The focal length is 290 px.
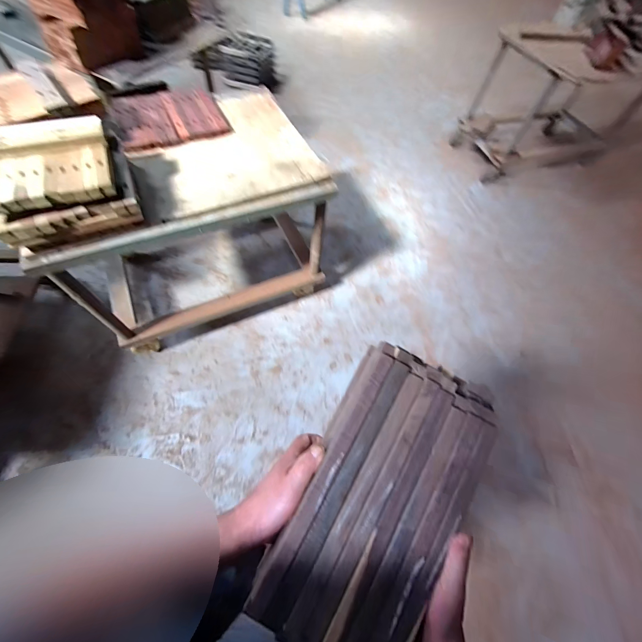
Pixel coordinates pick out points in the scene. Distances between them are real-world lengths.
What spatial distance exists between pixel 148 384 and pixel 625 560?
82.57 inches

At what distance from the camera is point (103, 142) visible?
2.670ft

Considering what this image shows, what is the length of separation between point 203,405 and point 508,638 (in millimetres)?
1406

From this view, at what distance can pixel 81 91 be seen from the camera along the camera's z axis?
958 mm

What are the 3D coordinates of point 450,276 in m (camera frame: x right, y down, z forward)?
(0.788, -0.271, 1.744)

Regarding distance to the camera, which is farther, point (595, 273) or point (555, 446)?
point (595, 273)

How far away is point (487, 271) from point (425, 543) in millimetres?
1960

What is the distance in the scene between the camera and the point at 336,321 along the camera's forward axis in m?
1.58

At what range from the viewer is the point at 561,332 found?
1.59m

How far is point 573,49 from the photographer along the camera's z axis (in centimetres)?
164.6

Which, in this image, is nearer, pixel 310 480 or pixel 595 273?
pixel 310 480

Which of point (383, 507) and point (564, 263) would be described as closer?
point (383, 507)

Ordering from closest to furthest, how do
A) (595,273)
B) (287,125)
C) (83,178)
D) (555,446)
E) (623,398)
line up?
(83,178)
(287,125)
(555,446)
(623,398)
(595,273)

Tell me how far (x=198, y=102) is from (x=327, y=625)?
1564 millimetres

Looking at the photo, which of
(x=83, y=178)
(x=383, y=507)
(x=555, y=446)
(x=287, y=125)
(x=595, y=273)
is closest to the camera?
(x=383, y=507)

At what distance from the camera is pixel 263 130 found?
1123 millimetres

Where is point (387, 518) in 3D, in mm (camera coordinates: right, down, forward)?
(70, 209, 304)

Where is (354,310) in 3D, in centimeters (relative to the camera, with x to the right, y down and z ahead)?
(19.1, -6.1, 161.0)

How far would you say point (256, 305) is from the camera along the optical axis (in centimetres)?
152.5

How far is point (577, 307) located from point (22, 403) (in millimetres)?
2758

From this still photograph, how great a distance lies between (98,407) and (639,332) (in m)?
2.71

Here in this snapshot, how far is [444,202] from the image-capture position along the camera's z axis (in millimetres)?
2056

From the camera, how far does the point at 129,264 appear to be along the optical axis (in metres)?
1.56
